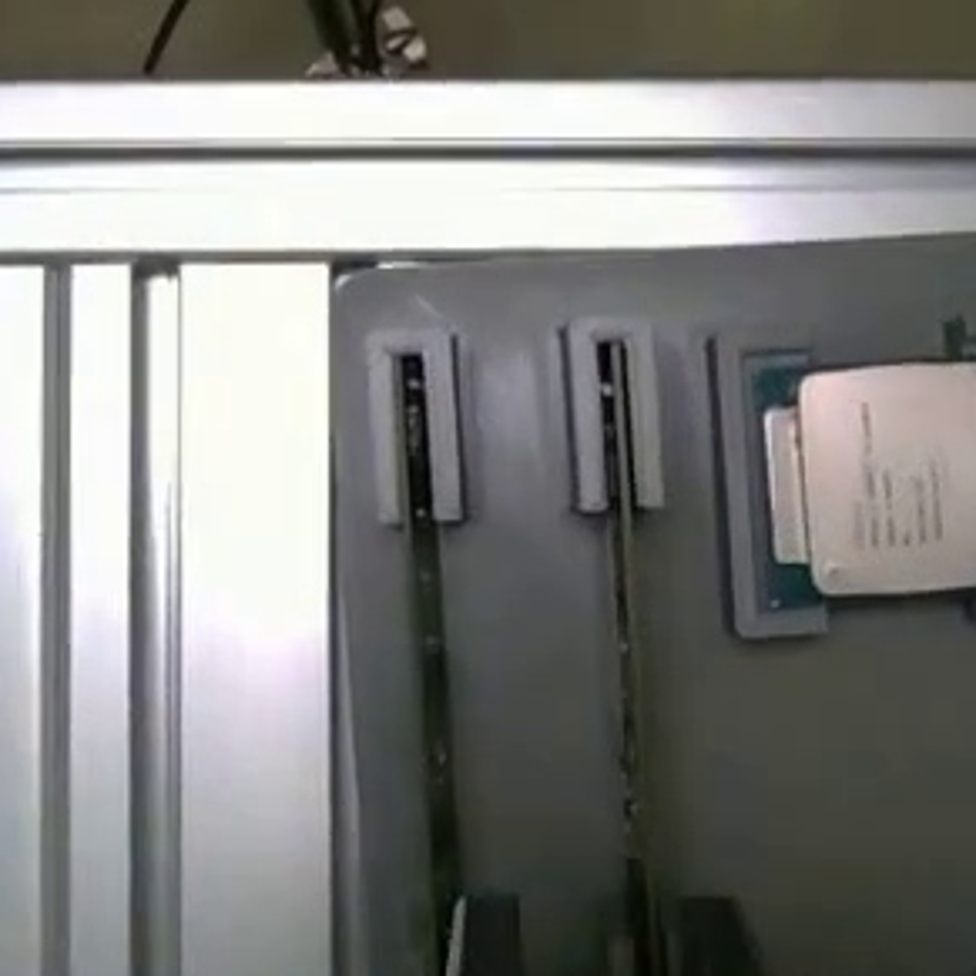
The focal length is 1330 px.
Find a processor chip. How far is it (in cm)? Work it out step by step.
Position in the image: (897, 444)
Opposite edges: (907, 363), (923, 591)
Size in pixels = √((923 - 907)² + (591 - 363)²) = 229 px
Physical size ≈ 4.2 cm
Depth = focal length × physical size / size in pixels = 1330 × 4.2 / 229 = 24.4 cm
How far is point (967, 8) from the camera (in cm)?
113.0
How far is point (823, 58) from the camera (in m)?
1.124
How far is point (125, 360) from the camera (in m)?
0.266
